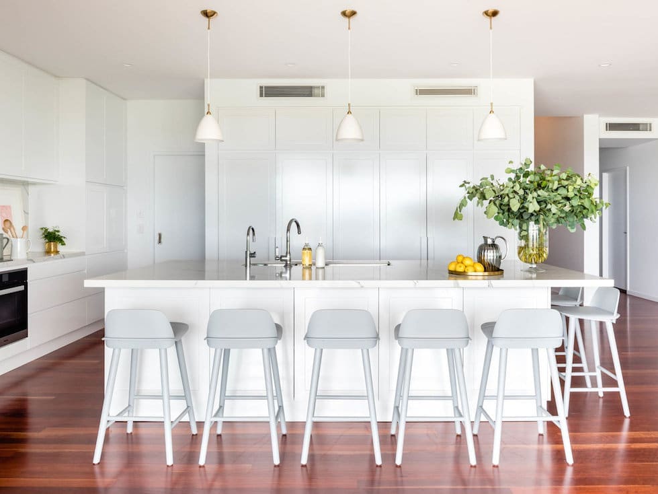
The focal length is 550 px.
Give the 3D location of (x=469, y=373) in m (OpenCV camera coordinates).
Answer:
(0.83, 0.74, 3.24)

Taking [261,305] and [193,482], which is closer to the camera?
[193,482]

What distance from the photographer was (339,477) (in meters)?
2.52

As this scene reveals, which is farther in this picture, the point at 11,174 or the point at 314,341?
the point at 11,174

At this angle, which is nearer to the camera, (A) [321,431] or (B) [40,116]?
(A) [321,431]

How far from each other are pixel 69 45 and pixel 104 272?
7.84ft

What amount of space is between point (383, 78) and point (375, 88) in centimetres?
13

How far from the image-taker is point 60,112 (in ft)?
17.8

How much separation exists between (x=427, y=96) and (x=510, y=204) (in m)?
2.75

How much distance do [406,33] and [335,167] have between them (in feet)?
5.84

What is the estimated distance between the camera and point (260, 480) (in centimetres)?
248

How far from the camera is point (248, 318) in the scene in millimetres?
2672

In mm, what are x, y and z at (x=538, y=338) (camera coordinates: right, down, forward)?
(1018, 447, 2687)

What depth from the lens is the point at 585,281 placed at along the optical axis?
9.91 ft

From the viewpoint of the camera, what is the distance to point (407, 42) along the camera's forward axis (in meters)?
4.46

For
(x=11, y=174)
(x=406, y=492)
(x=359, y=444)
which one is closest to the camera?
(x=406, y=492)

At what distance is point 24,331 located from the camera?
14.3ft

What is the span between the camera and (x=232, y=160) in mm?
5691

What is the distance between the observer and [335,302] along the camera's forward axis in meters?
3.17

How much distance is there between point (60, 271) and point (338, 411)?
3107 mm

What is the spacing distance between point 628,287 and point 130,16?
8494 millimetres

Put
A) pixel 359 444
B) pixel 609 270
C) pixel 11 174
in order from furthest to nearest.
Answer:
pixel 609 270
pixel 11 174
pixel 359 444

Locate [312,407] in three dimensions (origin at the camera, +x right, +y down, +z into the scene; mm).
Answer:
(-79, 784, 2669)
